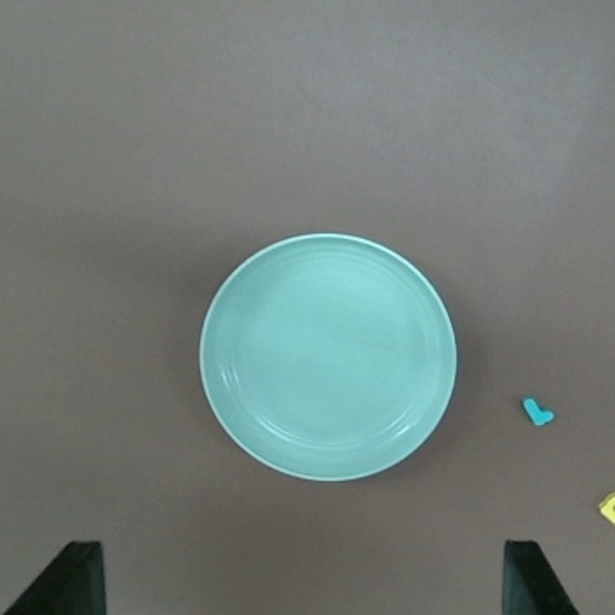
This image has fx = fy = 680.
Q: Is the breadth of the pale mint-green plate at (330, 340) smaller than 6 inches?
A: no
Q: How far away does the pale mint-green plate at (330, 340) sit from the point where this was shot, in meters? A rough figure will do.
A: I'd say 0.54 meters.
